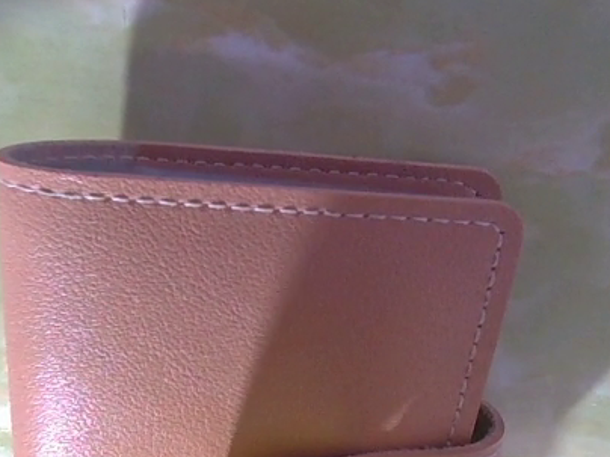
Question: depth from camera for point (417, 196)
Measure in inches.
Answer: 3.2 in.

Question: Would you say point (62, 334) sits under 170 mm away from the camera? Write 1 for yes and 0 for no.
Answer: 1

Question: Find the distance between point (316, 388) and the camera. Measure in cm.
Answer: 8.4 cm.

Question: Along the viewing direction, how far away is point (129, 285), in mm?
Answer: 77 mm.

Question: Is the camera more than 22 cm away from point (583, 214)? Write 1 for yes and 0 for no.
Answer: 0

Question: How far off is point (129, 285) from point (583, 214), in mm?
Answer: 74 mm.

